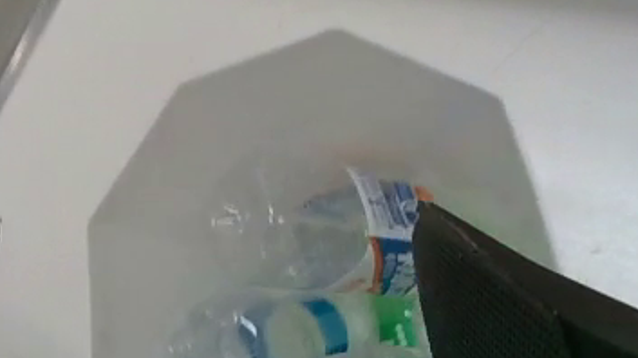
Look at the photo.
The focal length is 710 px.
Q: What is the remaining forward travel for the fingers to reach the bin seen at [138, 281]?
A: Approx. 0.094 m.
Q: Sideways, where's the bin seen at [138, 281] compared to the fingertips?
A: 0.043 m to the left.
